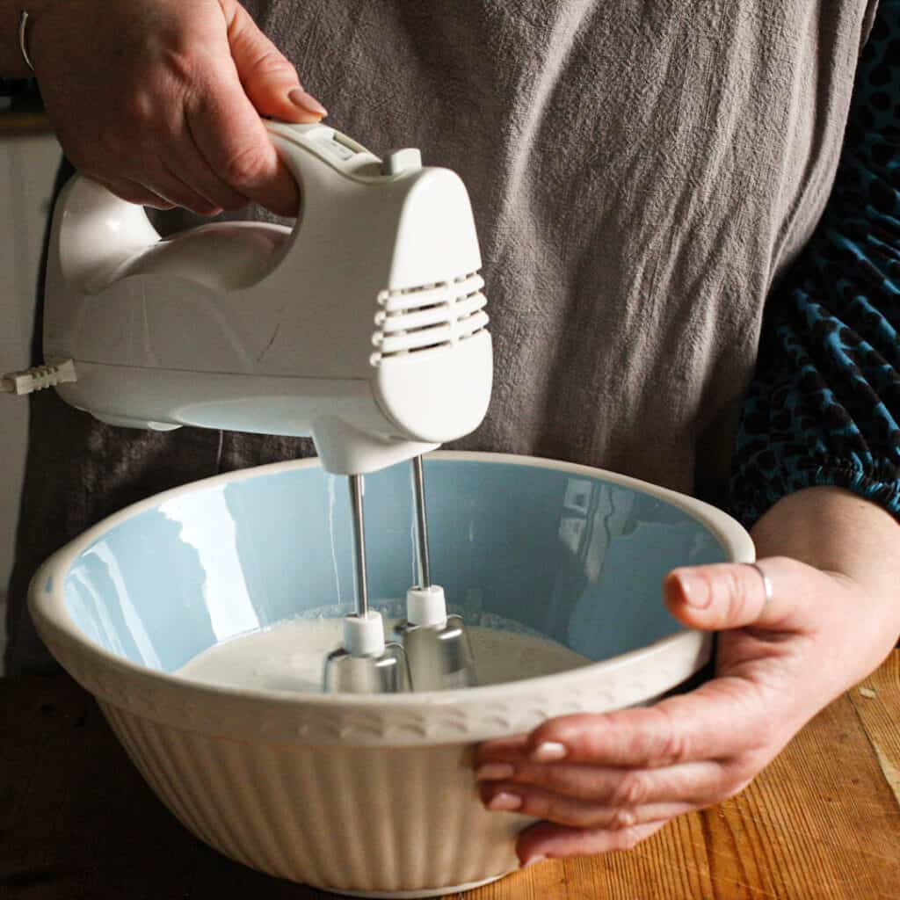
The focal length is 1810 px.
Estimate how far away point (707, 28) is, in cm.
78.6
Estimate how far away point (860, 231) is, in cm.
85.2
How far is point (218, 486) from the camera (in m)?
0.80
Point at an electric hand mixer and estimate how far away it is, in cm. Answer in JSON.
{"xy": [296, 343], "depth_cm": 65.4}
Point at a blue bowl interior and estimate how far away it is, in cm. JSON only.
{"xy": [308, 559], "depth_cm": 82.1}
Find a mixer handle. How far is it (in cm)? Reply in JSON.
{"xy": [236, 256], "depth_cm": 68.6}
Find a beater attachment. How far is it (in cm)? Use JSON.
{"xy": [432, 620], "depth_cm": 73.7}
